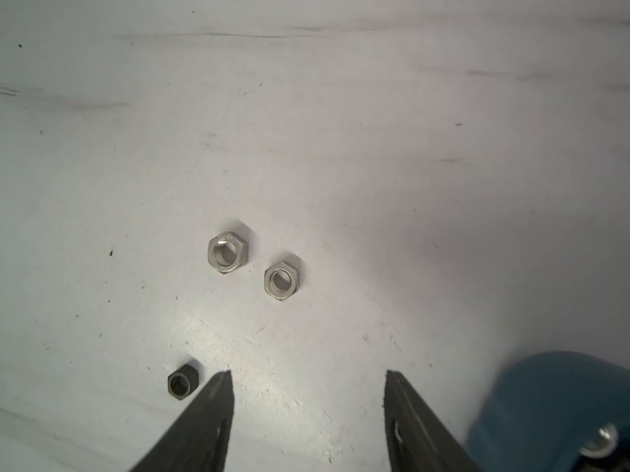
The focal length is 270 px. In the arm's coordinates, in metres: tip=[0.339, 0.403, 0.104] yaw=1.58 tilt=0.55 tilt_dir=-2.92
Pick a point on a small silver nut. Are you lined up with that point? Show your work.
Small silver nut: pixel (227, 248)
Spot straight below the gripper: (328, 328)
Gap right in the picture ≈ -0.069 m
Gap up in the picture ≈ 0.048 m
Picture right, in the arm's axes = (cos(yaw), sin(yaw)) = (cos(1.58), sin(1.58)) = (-0.009, 1.000)
Picture up, in the arm's axes = (-sin(yaw), cos(yaw)) = (-1.000, -0.009)
Move = gap right × picture right + gap up × picture up = -0.069 × (-0.009, 1.000) + 0.048 × (-1.000, -0.009) = (-0.047, -0.069) m
New position = tip + move = (0.339, 0.403) + (-0.047, -0.069) = (0.292, 0.334) m
Distance to move = √((-0.047)² + (-0.069)²) = 0.083 m
Lined up (within 0.02 m)? 0.083 ≥ 0.02, so no
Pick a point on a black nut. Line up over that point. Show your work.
Black nut: pixel (185, 379)
Spot straight below the gripper: (328, 328)
Gap right in the picture ≈ -0.095 m
Gap up in the picture ≈ -0.034 m
Picture right, in the arm's axes = (cos(yaw), sin(yaw)) = (cos(1.58), sin(1.58)) = (-0.009, 1.000)
Picture up, in the arm's axes = (-sin(yaw), cos(yaw)) = (-1.000, -0.009)
Move = gap right × picture right + gap up × picture up = -0.095 × (-0.009, 1.000) + (-0.034) × (-1.000, -0.009) = (0.035, -0.095) m
New position = tip + move = (0.339, 0.403) + (0.035, -0.095) = (0.374, 0.308) m
Distance to move = √(0.035² + (-0.095)²) = 0.101 m
Lined up already (within 0.02 m)? 0.101 ≥ 0.02, so no
